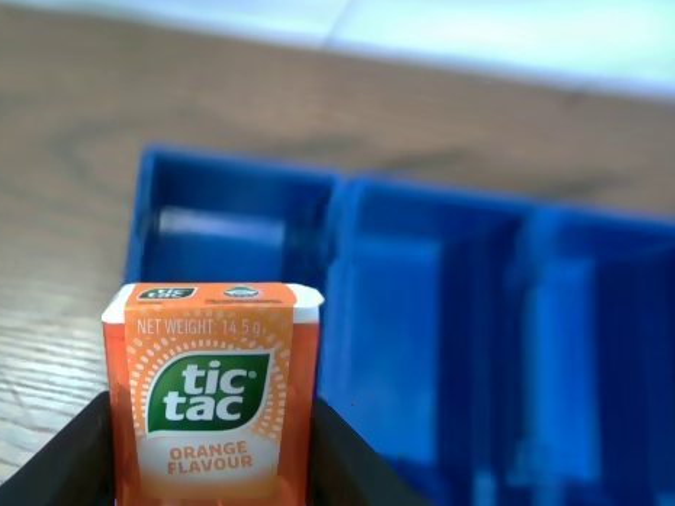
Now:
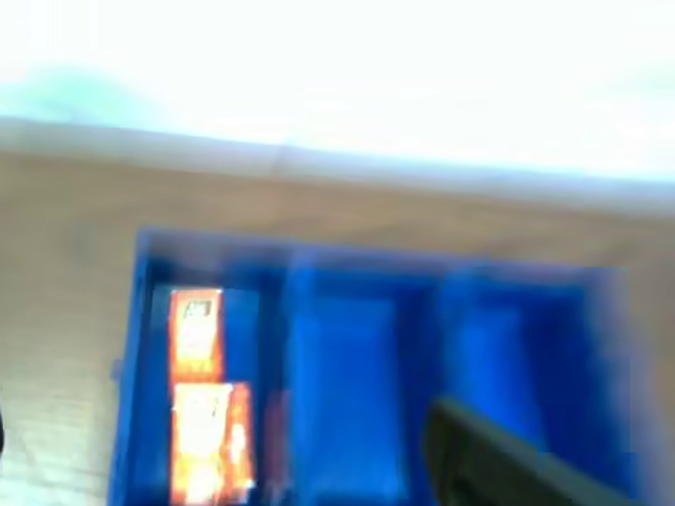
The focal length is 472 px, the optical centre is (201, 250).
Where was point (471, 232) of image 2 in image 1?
[549, 161]
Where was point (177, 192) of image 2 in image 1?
[193, 94]
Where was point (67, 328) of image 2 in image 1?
[58, 256]
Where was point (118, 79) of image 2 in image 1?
out of view
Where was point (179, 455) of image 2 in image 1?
hidden
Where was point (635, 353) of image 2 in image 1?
out of view
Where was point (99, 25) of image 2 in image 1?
out of view
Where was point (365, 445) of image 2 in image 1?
[393, 405]
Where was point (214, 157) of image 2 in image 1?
[240, 51]
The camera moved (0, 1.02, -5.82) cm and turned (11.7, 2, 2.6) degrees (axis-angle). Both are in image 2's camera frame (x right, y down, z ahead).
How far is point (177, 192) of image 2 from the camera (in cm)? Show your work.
Match in image 1: (193, 94)
Lens distortion: small
Without the rotation = (193, 94) rotated by (-11.7, -2, -2.6) degrees = (173, 196)
Shift in x = 173 - 177 = -4 px, too small to triangulate
Depth by eye ≈ 38.9 cm
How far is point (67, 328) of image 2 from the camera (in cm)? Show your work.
Match in image 1: (58, 256)
Lens distortion: small
Without the rotation = (58, 256) rotated by (-11.7, -2, -2.6) degrees = (39, 362)
Shift in y = 362 - 328 = 34 px
Pixels from centre = 362 - 250 = 112 px
Depth = (focal length * move down - pixels from centre * move ahead) / shift = (472 * 1.02 - 112 * (-5.82)) / 34 = (481.44 - (-651.84)) / 34 = 1133.28 / 34 = 33.3 cm
